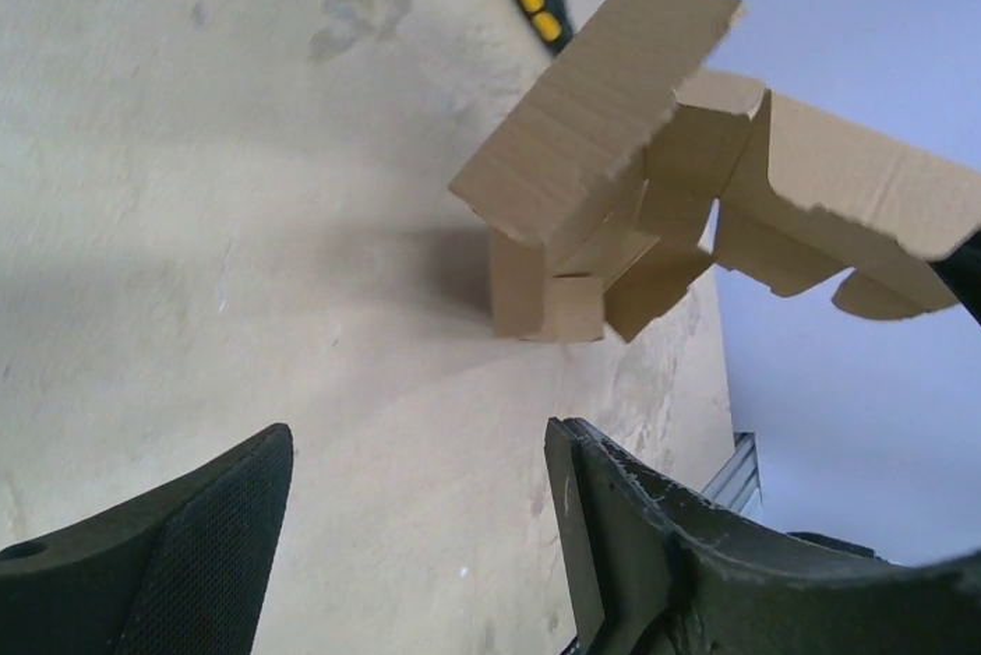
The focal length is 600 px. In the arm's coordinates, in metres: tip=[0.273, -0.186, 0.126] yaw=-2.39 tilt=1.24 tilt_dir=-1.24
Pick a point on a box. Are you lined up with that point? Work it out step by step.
Box: pixel (860, 212)
Where the gripper would land if it went straight down: (203, 434)
Offset right in the image ~ 0.115 m
Offset up in the image ~ 0.072 m
Image right, in the arm's axes = (cos(yaw), sin(yaw)) = (cos(-2.39), sin(-2.39)) = (-0.731, -0.683)
Image up, in the arm's axes = (-sin(yaw), cos(yaw)) = (0.683, -0.731)
Move = offset right * image right + offset up * image up = 0.115 * (-0.731, -0.683) + 0.072 * (0.683, -0.731) = (-0.035, -0.131) m
Goal = tip + move = (0.273, -0.186) + (-0.035, -0.131) = (0.238, -0.317) m
Distance to move = sqrt((-0.035)**2 + (-0.131)**2) = 0.136 m
Lined up (within 0.02 m)? 0.136 >= 0.02, so no
